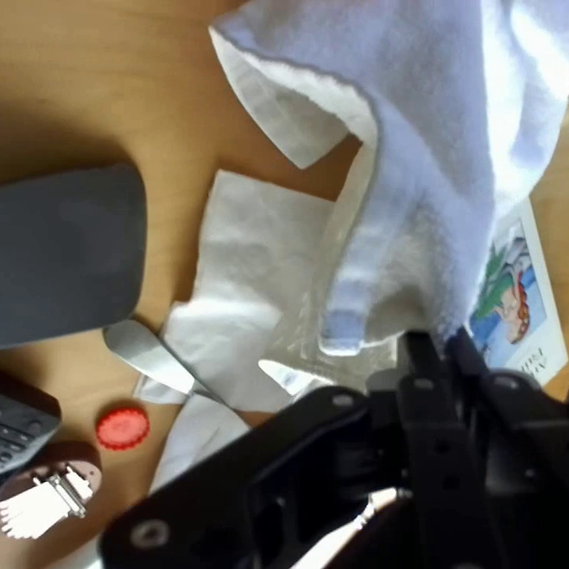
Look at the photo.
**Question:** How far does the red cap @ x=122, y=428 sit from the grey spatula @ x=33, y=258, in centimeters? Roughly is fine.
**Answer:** My estimate is 14cm.

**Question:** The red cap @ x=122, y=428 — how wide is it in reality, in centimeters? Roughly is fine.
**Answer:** Just about 3cm.

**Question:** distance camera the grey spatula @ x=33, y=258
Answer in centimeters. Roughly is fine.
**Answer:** Depth: 27cm.

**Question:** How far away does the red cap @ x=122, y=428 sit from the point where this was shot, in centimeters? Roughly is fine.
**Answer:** 37cm or so.

